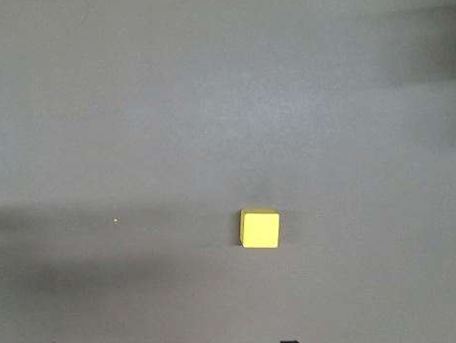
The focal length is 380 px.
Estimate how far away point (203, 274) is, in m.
0.606
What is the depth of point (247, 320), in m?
0.616
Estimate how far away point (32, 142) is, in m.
0.581
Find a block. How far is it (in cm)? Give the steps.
Pixel: (260, 223)
Edges: (259, 208), (259, 247)
Size in pixels = 247 - 208 = 39 px
True size ≈ 5.6 cm
Depth = focal length · true size / size in pixels = 380 · 5.6 / 39 = 54.6 cm
